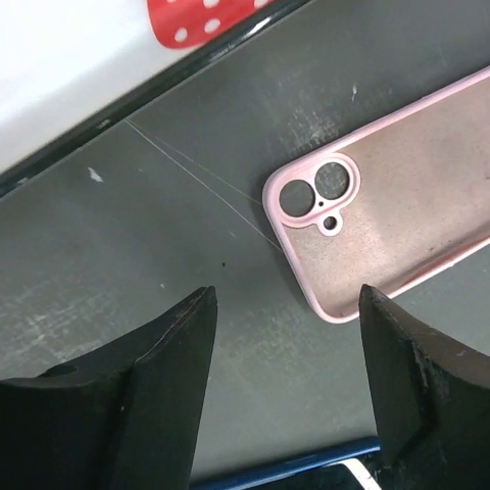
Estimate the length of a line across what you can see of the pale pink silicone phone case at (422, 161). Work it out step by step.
True size ≈ 7.9 cm
Edge pixels: (397, 111), (469, 254)
Size in pixels = sqrt((469 - 397)^2 + (254 - 111)^2) = 160 px
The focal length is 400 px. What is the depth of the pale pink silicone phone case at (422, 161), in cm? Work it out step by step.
Distance = focal length * true size / size in pixels = 400 * 7.9 / 160 = 19.8 cm
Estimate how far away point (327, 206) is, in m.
0.180
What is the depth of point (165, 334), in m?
0.097
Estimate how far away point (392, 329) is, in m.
0.101
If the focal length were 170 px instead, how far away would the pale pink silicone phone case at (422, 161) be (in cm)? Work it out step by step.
Distance = focal length * true size / size in pixels = 170 * 7.9 / 160 = 8.4 cm
